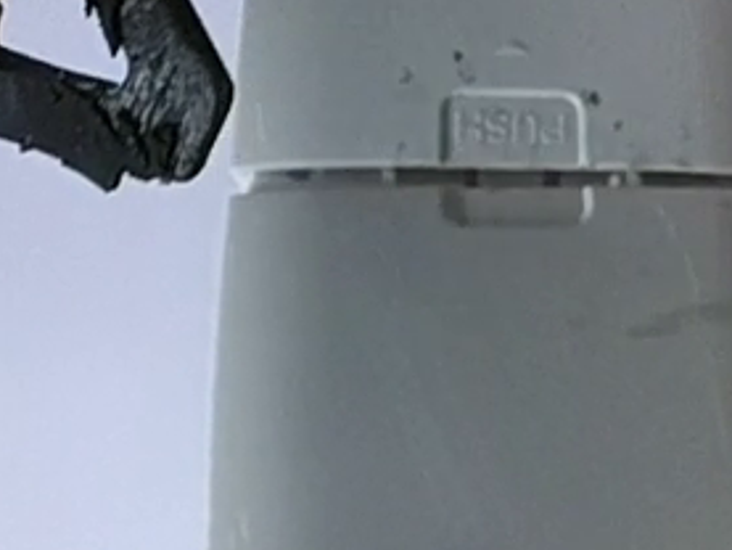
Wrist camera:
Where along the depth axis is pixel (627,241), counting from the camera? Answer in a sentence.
Pixel (627,241) appears at a camera distance of 7.5 cm.

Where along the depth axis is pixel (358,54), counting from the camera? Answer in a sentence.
Pixel (358,54) appears at a camera distance of 8.4 cm.

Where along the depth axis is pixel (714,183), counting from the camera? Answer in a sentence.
Pixel (714,183) appears at a camera distance of 7.6 cm.

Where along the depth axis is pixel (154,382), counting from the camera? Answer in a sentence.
Pixel (154,382) appears at a camera distance of 72.7 cm.

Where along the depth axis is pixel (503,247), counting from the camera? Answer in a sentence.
Pixel (503,247) appears at a camera distance of 7.6 cm.

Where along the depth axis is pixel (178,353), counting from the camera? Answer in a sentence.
Pixel (178,353) appears at a camera distance of 72.0 cm.

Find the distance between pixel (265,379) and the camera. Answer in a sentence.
The camera is separated from pixel (265,379) by 7.5 cm.

